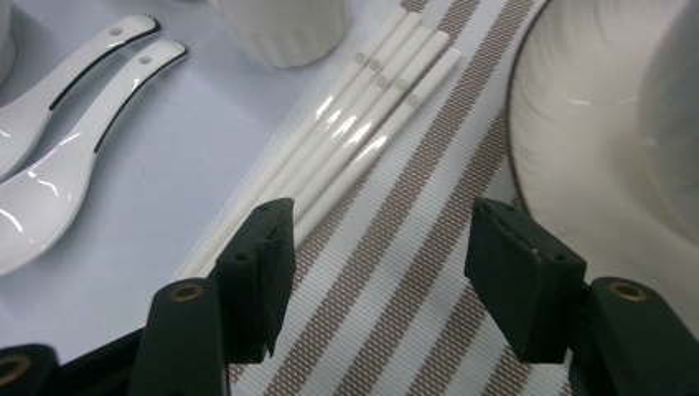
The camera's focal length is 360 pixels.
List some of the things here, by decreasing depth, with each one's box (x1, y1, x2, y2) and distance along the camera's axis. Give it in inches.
- white ceramic spoon: [0, 15, 160, 182]; 6.6 in
- white chopstick: [256, 13, 420, 205]; 6.6 in
- white chopstick: [295, 48, 462, 246]; 6.3 in
- white ceramic spoon: [0, 41, 186, 274]; 6.1 in
- white chopstick: [275, 26, 432, 198]; 6.1 in
- white chopstick: [287, 31, 448, 223]; 6.0 in
- white chopstick: [178, 8, 407, 279]; 5.9 in
- white plate: [509, 0, 699, 337]; 5.9 in
- white ceramic cup: [211, 0, 351, 68]; 5.8 in
- striped placemat: [231, 0, 570, 394]; 5.6 in

